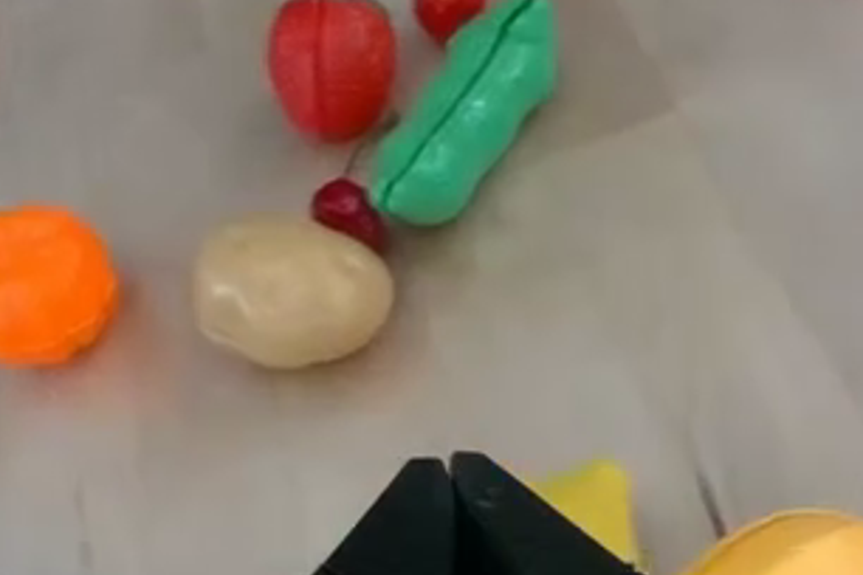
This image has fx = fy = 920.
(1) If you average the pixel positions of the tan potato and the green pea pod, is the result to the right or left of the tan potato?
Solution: right
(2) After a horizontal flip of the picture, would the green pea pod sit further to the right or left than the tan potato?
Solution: left
